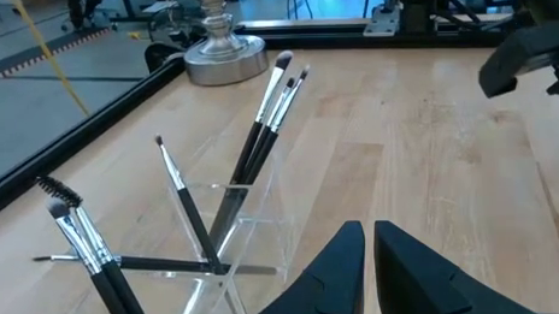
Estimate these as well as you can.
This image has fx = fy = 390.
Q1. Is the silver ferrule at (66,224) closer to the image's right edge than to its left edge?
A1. no

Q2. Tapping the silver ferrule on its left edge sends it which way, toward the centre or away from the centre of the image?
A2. toward the centre

